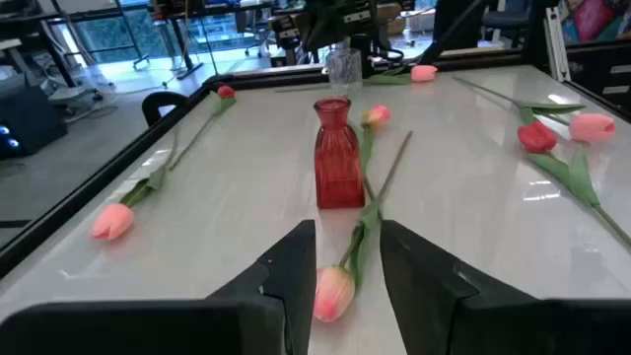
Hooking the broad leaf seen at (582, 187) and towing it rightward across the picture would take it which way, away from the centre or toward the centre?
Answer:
Away from the centre.
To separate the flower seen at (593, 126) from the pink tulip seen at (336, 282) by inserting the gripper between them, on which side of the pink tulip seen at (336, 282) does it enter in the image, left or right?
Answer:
Right.
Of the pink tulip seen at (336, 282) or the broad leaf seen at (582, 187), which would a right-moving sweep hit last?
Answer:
The broad leaf.
